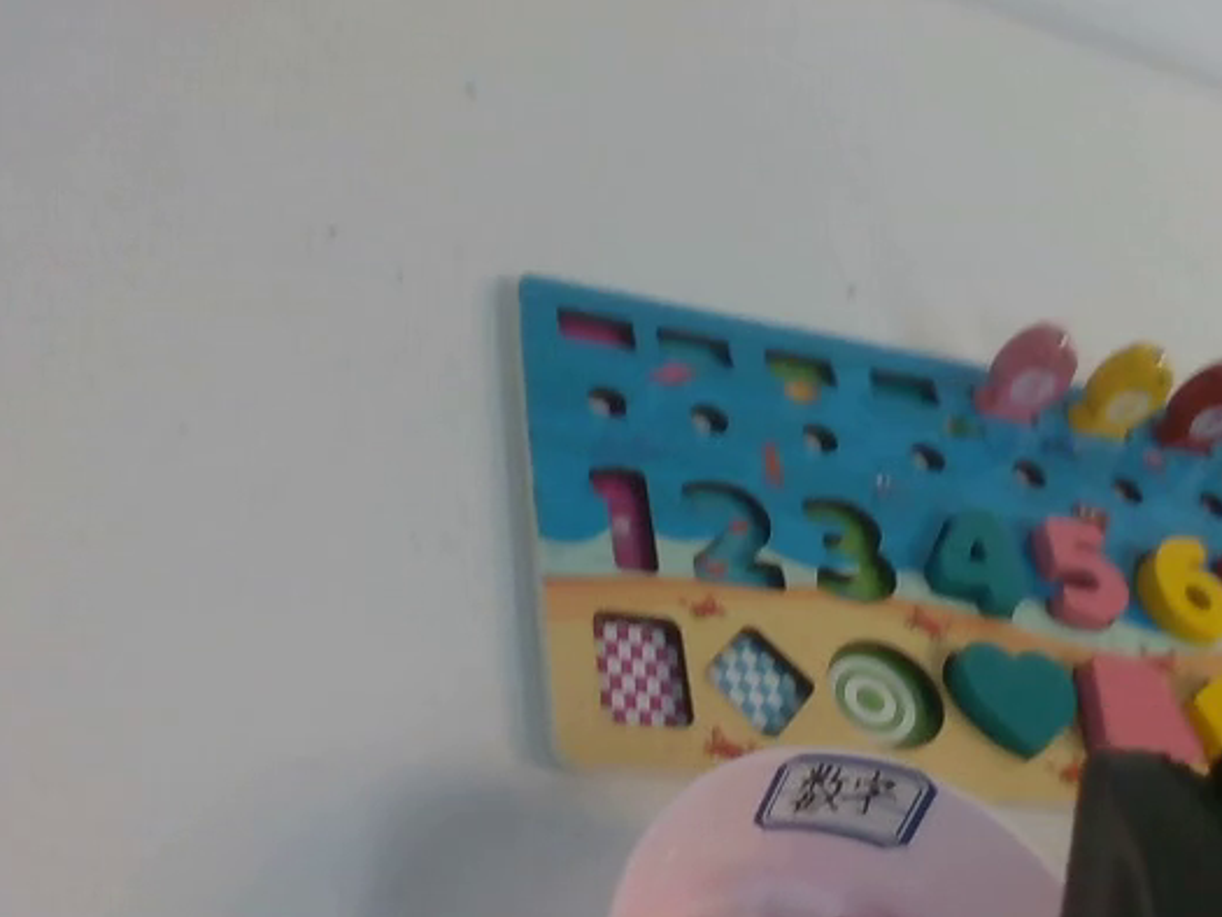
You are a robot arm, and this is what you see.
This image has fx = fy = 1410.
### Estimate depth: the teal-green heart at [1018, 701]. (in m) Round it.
0.39 metres, roughly.

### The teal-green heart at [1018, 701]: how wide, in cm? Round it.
It's about 3 centimetres across.

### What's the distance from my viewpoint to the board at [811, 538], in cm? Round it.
Approximately 42 centimetres.

